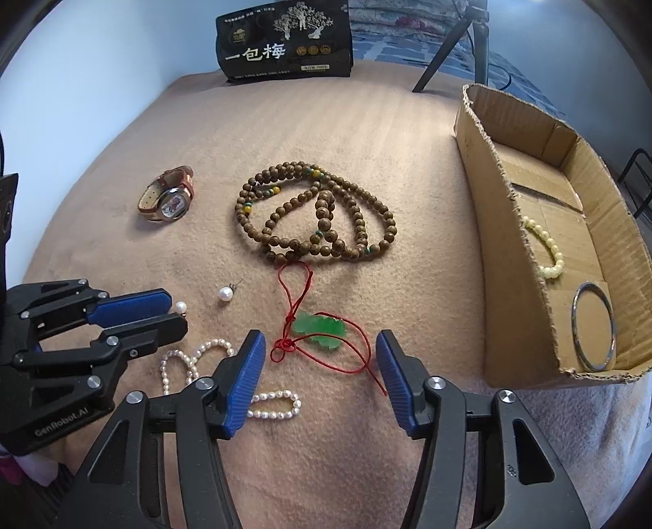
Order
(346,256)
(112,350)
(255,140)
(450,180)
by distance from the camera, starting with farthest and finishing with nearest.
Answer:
1. (255,140)
2. (450,180)
3. (346,256)
4. (112,350)

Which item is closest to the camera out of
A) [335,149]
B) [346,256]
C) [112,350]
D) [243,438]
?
[112,350]

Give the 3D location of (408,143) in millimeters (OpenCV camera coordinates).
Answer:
(86, -125, 212)

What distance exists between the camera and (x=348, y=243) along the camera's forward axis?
0.161 m

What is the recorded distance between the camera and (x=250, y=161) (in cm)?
21.7

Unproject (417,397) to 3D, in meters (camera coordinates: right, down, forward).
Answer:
(0.032, 0.042, 0.070)

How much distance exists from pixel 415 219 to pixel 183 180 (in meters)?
0.195

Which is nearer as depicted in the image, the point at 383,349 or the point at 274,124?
the point at 383,349

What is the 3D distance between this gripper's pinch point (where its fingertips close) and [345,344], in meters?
0.013

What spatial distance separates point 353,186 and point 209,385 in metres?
0.161

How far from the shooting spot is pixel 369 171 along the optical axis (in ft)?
0.636

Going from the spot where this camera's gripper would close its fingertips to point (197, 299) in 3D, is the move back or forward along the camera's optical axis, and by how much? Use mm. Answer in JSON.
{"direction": "forward", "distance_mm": 25}

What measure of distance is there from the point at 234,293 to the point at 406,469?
14.6 cm

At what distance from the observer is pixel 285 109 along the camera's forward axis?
0.884ft

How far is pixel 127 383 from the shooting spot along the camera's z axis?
128mm

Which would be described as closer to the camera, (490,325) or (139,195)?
(490,325)

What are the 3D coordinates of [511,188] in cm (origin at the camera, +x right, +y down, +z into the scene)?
(9.2, -4.0, 9.1)

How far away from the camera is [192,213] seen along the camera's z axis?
19.4 centimetres

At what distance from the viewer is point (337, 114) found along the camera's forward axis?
249 millimetres

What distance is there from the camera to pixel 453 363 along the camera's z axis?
0.389ft

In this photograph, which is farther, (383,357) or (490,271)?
(490,271)

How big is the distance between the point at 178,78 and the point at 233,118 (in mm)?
433

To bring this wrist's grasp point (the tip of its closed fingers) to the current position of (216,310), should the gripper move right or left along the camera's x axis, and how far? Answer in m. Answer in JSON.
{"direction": "left", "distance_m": 0.068}

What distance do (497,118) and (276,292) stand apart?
0.915 ft

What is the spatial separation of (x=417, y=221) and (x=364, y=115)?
6.47 inches

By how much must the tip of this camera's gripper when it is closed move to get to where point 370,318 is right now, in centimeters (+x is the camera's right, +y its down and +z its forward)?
(2.7, -0.9, 0.8)

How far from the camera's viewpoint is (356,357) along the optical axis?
12.8 cm
